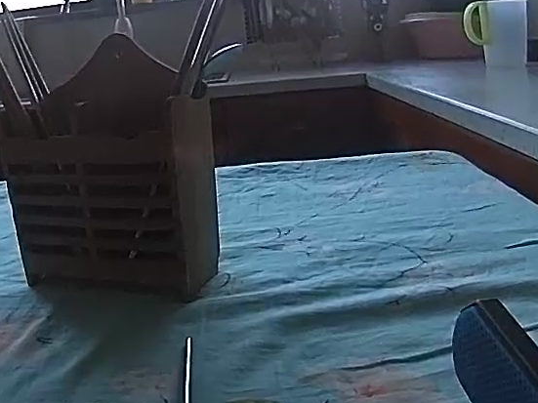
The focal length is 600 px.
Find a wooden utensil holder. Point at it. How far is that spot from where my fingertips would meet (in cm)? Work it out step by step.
Where the fingertips would meet: pixel (204, 291), depth ≈ 12.9 cm
Wooden utensil holder: pixel (107, 211), depth ≈ 41.0 cm
Ahead = object depth − fingertip depth = 41.0 − 12.9 = 28.1 cm
Right of the fingertips ≈ -6.4 cm
Down from the fingertips ≈ 2.3 cm
Total distance = √(ahead² + right² + down²) = √(28.1² + (-6.4)² + 2.3²) = 28.9 cm
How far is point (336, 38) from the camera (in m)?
1.79
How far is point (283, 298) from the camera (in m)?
0.38
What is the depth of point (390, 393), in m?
0.26
